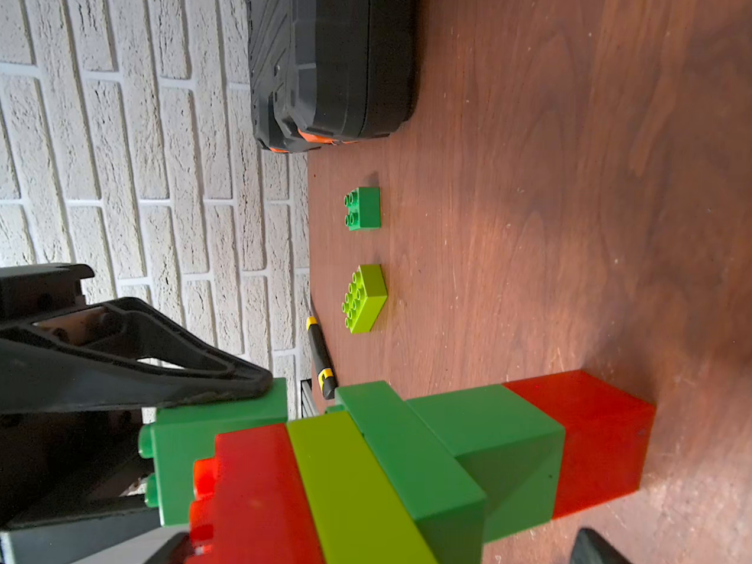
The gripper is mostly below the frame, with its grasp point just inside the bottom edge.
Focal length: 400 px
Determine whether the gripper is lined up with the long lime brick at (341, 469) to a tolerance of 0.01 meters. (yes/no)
no
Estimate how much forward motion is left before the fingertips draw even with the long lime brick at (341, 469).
approximately 0.4 inches
